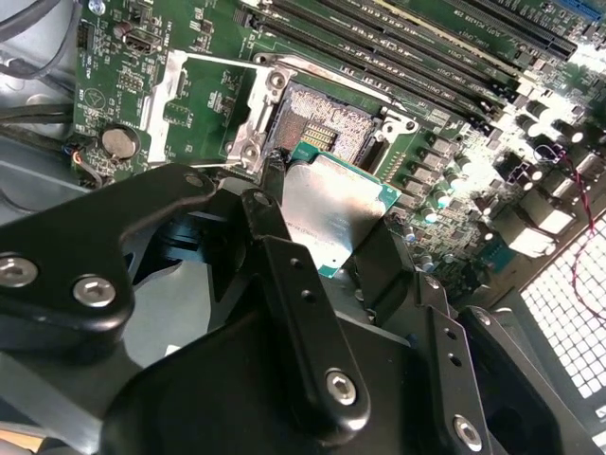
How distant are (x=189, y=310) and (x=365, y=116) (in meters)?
0.150

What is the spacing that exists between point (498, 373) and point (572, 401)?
14.0 centimetres

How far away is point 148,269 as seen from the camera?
102mm

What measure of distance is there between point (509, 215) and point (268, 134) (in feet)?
0.549

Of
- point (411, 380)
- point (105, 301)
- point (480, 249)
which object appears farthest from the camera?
point (480, 249)

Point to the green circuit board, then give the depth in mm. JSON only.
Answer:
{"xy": [103, 84], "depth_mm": 215}

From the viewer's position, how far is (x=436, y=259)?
28.4 centimetres

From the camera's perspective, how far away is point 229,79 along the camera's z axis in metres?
0.212

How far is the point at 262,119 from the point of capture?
0.218 meters

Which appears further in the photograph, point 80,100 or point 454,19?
point 80,100

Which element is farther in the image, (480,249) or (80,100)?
(480,249)

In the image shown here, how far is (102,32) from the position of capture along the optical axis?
0.654 ft

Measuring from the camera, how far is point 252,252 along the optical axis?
0.096m

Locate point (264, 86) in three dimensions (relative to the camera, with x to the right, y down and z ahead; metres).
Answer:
(-0.020, -0.076, 0.205)

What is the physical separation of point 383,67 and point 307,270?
0.156 metres

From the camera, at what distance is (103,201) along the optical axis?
0.272 ft

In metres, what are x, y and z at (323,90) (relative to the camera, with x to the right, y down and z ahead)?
(0.012, -0.076, 0.212)

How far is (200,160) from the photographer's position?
0.241m
